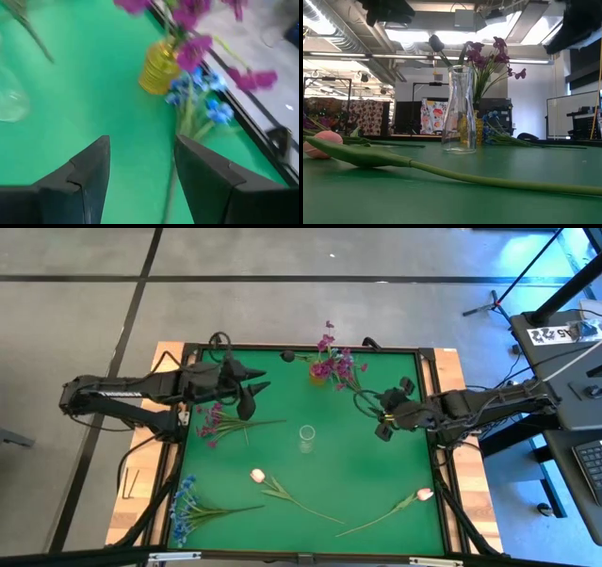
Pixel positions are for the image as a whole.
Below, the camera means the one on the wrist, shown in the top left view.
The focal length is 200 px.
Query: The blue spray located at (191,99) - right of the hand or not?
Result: Yes
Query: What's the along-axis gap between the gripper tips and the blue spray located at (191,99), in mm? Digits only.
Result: 257
